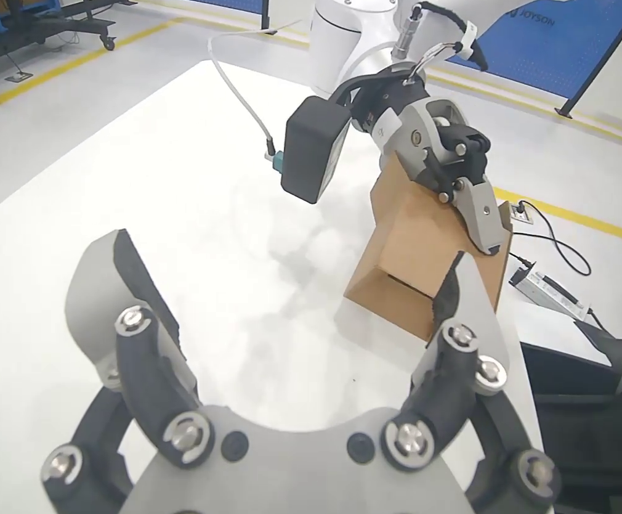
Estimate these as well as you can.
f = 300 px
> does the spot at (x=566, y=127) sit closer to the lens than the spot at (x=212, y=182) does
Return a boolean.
false
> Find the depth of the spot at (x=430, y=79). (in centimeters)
258.4 centimeters
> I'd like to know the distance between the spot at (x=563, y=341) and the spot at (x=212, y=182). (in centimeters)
78.5 centimeters
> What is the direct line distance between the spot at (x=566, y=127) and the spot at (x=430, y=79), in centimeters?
122.6 centimeters
